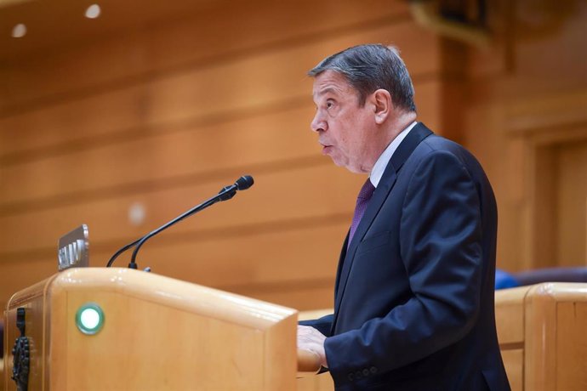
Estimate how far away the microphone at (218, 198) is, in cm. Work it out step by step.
Edge pixels: (107, 267), (254, 178)
True size across the view ≈ 29.5 cm
Size in the image = sqrt((254 - 107)^2 + (267 - 178)^2) = 172 px
Focal length ≈ 3810 px
Distance = focal length * true size / size in the image = 3810 * 29.5 / 172 = 653.5 cm
